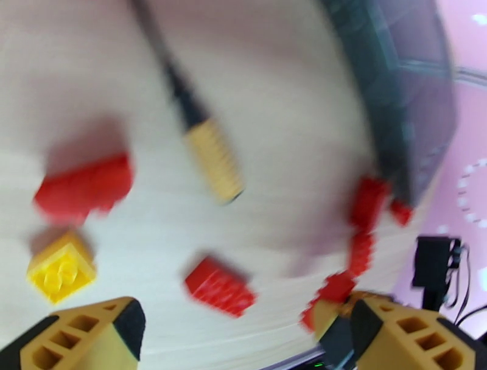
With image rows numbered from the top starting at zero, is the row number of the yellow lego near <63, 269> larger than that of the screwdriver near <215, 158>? Yes
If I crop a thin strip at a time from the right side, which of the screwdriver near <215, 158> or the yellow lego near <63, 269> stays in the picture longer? The yellow lego
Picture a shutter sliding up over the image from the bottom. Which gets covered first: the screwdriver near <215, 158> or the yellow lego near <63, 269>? The yellow lego
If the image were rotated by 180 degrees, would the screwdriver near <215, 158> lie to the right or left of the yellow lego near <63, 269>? Left
